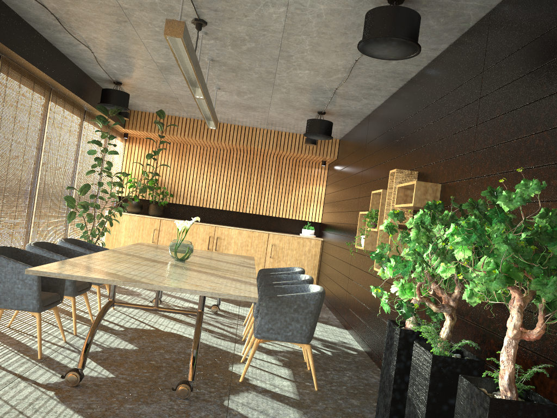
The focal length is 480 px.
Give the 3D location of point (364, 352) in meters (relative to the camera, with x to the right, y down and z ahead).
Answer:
(1.12, 1.87, 6.29)

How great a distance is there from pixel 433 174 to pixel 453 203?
168cm

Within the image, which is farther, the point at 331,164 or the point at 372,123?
the point at 331,164

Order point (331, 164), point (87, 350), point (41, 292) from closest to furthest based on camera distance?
point (87, 350)
point (41, 292)
point (331, 164)

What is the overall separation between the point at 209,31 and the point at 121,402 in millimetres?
3776

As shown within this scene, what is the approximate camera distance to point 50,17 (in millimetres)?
5446

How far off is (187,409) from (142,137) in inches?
336

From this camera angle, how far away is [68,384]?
391 centimetres

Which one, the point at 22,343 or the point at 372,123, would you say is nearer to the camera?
the point at 22,343

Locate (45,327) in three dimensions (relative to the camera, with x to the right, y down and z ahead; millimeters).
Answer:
(-2650, 1351, 5483)

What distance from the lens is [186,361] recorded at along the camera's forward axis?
16.3ft

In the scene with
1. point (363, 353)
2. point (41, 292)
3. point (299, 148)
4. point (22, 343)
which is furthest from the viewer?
point (299, 148)

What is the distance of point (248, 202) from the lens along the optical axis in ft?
38.0

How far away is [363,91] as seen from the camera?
6.71 metres

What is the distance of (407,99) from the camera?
234 inches

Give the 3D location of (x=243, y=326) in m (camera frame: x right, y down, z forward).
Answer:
(-0.50, 1.67, 6.83)

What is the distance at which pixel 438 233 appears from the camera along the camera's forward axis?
315 cm

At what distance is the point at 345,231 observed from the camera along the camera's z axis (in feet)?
28.4

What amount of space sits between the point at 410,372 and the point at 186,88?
610 cm

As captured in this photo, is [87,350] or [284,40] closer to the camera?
[87,350]

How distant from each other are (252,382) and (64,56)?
5264 millimetres

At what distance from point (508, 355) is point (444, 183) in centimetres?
235

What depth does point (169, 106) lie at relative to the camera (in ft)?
31.0
